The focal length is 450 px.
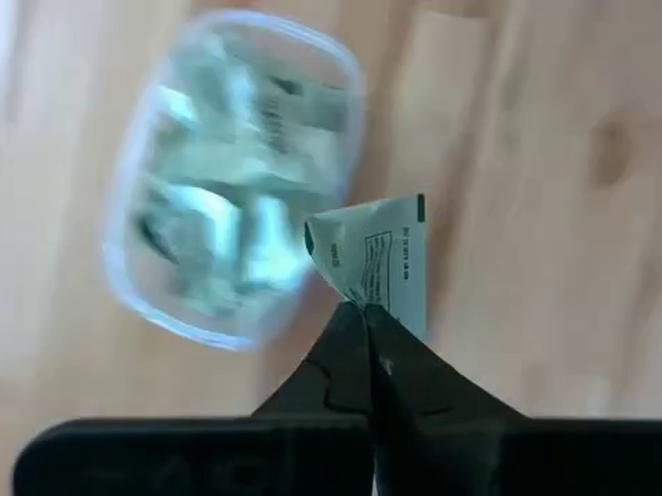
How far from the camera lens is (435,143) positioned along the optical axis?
0.235 meters

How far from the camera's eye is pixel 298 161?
22.8 cm

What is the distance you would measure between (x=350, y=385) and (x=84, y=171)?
0.250 metres

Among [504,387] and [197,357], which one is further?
[197,357]

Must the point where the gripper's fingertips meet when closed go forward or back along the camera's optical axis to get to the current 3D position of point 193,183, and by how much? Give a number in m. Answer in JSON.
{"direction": "forward", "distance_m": 0.104}

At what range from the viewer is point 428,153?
9.26 inches

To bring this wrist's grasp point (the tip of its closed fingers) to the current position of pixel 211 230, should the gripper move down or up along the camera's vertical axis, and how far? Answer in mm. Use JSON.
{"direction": "up", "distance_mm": 28}

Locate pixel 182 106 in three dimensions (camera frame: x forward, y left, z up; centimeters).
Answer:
(21.6, 7.2, 6.9)

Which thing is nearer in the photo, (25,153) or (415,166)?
(415,166)

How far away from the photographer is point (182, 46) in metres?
0.251

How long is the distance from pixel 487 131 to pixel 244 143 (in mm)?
124

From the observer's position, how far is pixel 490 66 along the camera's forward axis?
0.232m

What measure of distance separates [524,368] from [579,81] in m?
0.149

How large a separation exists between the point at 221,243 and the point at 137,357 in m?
0.095

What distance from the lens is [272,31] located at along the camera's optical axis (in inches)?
9.69

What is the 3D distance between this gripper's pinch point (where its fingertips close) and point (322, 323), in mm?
134

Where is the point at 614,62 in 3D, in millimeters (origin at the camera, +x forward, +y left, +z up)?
(225, -143, 93)

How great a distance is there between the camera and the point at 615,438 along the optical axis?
0.036m

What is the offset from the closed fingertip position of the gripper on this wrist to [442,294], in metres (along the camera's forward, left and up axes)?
(0.124, -0.049, -0.004)

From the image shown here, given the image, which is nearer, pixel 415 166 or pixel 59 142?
pixel 415 166

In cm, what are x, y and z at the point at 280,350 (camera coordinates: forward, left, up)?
(24.3, 2.8, -5.6)

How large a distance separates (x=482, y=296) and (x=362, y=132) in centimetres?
10.6

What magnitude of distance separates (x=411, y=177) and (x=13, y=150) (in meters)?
0.236

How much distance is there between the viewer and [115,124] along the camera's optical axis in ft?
0.843

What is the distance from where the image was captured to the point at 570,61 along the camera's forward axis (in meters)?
0.227
